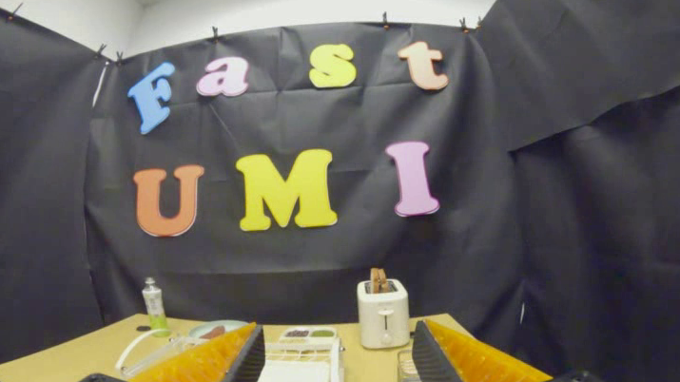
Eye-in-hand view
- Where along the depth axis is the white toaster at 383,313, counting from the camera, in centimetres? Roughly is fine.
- 67 centimetres
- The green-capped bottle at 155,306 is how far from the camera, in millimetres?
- 724 millimetres
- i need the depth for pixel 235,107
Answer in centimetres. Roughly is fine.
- 114 centimetres
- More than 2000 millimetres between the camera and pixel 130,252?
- No
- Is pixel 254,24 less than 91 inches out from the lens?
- Yes
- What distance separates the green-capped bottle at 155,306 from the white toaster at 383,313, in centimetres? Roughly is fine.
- 66 centimetres
